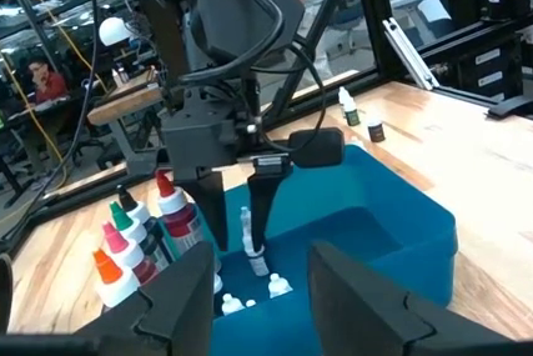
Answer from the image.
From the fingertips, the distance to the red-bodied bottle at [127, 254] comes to 0.240 m.
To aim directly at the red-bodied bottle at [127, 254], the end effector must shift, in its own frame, down.
